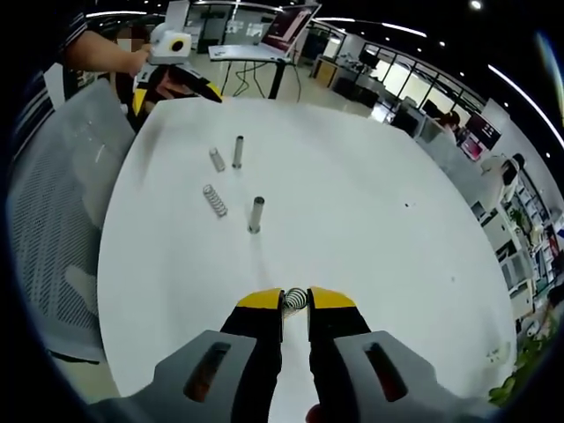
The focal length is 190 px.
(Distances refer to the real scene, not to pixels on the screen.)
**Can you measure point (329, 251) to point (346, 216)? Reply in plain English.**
Around 8.2 centimeters.

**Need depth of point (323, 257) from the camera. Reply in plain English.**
The depth is 24.2 centimeters.

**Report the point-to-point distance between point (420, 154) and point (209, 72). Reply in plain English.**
Roughly 353.3 centimeters in a straight line.

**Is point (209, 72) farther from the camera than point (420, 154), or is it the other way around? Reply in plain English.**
It's point (209, 72).

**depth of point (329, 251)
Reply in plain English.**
Looks like 25.0 centimeters.

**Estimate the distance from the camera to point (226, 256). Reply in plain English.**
I'd say 20.6 centimeters.

